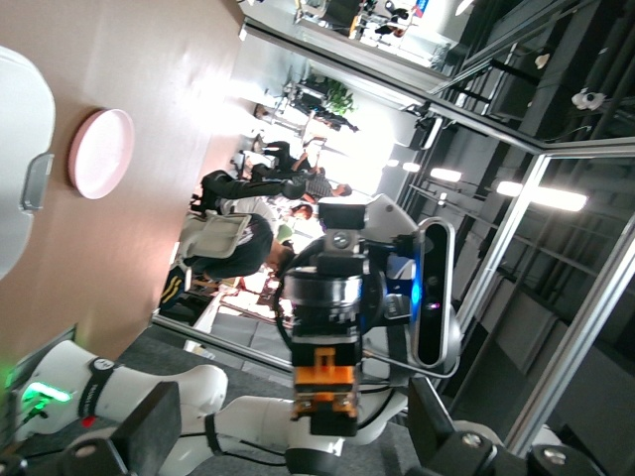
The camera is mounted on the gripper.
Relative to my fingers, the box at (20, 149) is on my left.
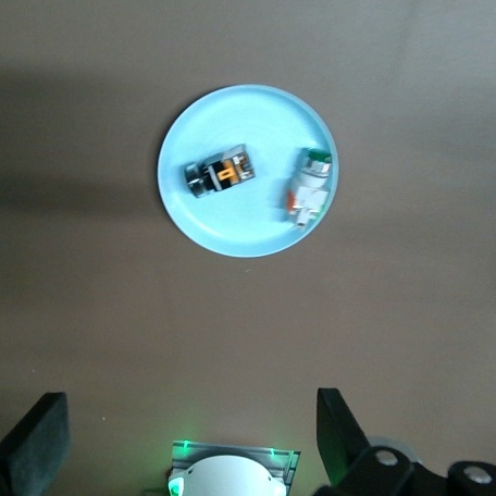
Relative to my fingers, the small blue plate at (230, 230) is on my right.
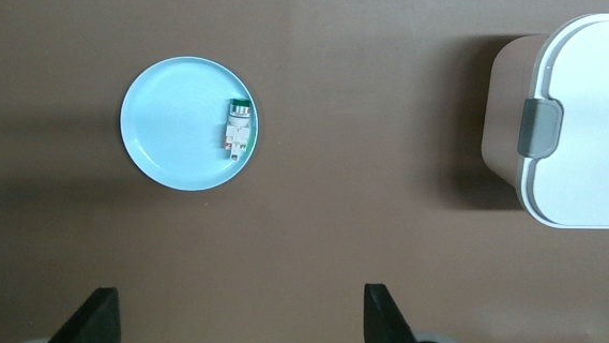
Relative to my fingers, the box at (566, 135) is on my right.
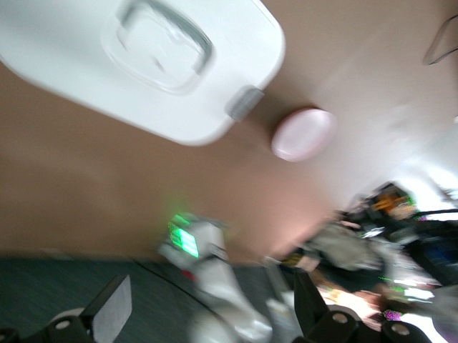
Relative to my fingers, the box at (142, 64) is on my left.
